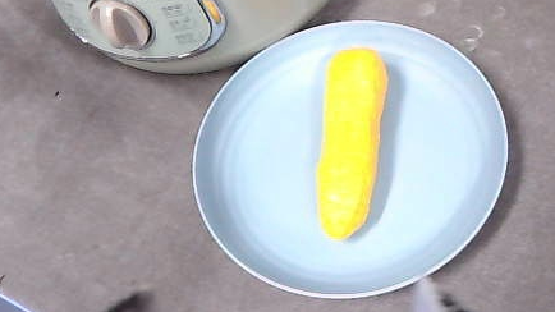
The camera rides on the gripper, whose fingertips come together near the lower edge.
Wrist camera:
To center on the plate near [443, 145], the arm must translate right.
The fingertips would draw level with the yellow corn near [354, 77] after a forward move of 256 millimetres.
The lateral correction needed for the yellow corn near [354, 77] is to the right.
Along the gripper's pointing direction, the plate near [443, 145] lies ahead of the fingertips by 244 millimetres.
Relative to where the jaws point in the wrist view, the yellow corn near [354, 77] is 7 millimetres up.
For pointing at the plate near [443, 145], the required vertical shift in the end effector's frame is down.
